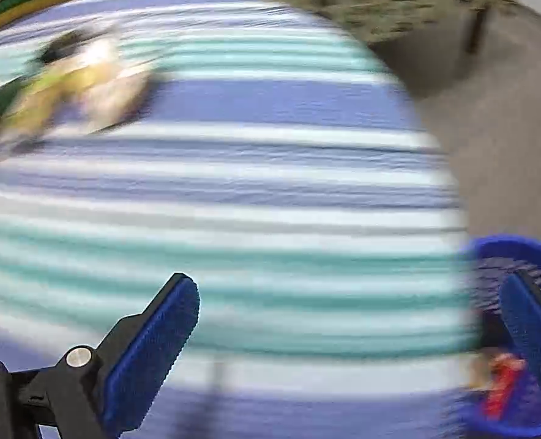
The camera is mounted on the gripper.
Verify: the striped tabletop at (204, 194) has smaller depth from the camera than the surface at (420, 410).
No
Verify: the surface at (215, 228) has smaller depth from the camera than the surface at (472, 103).
Yes
Verify: the surface at (491, 302) has smaller depth from the camera than the surface at (456, 150).
Yes
